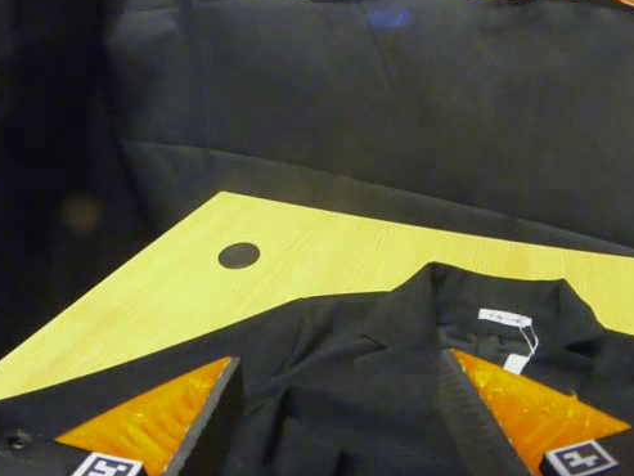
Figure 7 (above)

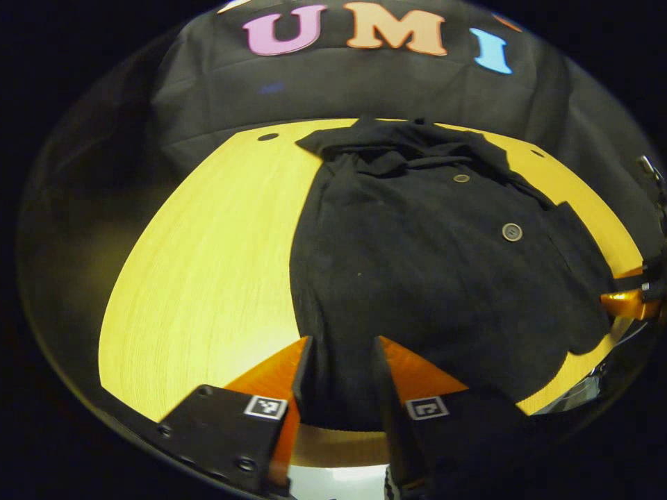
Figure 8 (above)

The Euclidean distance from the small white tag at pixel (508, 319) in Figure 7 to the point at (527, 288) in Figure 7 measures 5 cm.
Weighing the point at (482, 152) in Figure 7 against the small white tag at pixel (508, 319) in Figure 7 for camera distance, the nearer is the small white tag at pixel (508, 319) in Figure 7.
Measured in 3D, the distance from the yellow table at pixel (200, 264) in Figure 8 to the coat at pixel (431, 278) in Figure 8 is 20 cm.
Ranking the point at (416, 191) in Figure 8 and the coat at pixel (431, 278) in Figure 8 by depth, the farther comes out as the point at (416, 191) in Figure 8.
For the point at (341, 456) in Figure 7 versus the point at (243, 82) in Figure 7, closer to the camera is the point at (341, 456) in Figure 7.
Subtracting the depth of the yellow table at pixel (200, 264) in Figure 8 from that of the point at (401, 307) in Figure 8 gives -4 cm.
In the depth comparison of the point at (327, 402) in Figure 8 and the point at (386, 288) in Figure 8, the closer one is the point at (327, 402) in Figure 8.
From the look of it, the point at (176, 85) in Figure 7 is 84 cm from the camera.
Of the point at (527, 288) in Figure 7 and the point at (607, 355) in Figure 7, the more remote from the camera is the point at (527, 288) in Figure 7.
